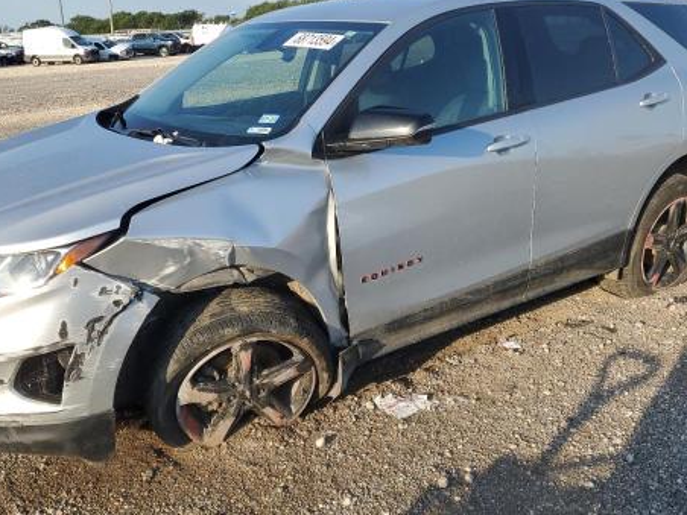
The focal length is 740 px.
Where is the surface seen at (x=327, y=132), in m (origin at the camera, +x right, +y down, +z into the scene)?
(-0.07, -0.50, 2.99)

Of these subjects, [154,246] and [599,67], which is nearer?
[154,246]

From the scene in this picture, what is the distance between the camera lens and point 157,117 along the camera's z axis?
141 inches

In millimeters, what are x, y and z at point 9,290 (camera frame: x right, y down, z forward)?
(-1114, 112, 2426)

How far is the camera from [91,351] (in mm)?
2509

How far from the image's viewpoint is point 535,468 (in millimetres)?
3018

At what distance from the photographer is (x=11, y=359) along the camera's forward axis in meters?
2.43

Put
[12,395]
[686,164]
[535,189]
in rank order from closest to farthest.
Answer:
[12,395], [535,189], [686,164]

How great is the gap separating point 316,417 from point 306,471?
39 centimetres

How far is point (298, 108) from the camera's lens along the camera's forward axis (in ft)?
10.3

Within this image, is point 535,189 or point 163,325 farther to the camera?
point 535,189

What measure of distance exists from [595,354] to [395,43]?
190cm

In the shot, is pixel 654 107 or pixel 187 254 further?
pixel 654 107

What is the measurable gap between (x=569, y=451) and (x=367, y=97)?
167 centimetres

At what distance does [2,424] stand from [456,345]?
2.34 metres

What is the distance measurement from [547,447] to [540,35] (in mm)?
2010

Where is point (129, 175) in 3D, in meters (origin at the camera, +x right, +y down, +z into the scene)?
(-0.82, -0.32, 2.81)

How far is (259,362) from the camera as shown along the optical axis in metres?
3.04

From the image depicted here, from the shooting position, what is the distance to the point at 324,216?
2.92m

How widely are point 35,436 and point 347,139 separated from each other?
1605mm

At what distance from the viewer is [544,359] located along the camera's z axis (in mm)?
3882

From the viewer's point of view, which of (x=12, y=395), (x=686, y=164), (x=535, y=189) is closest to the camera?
(x=12, y=395)

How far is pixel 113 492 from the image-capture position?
2.89m
